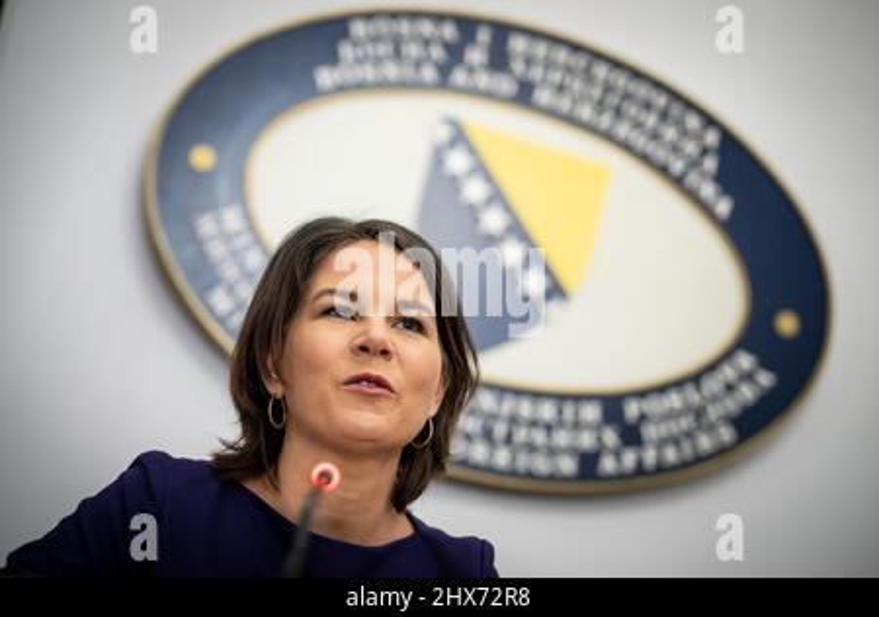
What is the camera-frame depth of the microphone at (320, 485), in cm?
104.4
